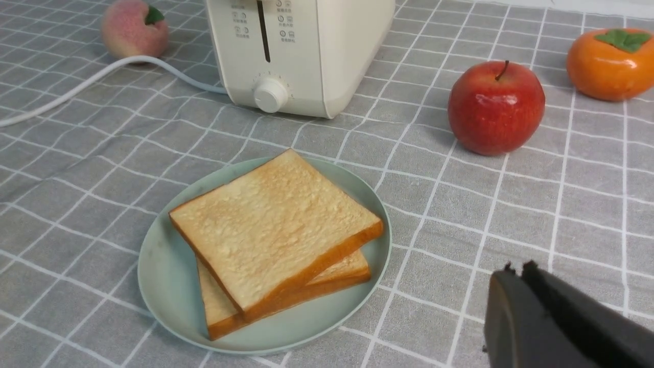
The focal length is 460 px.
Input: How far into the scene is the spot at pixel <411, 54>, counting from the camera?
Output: approximately 0.582 meters
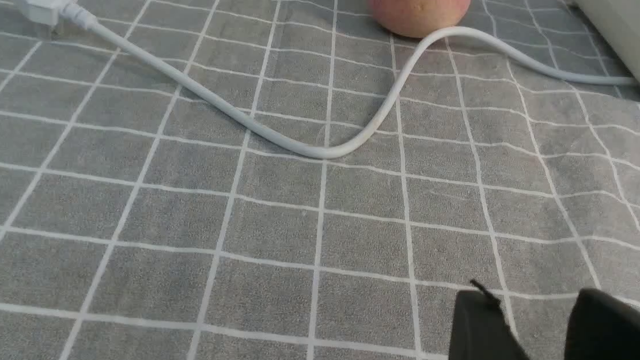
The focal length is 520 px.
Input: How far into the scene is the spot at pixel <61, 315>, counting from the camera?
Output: approximately 0.197 meters
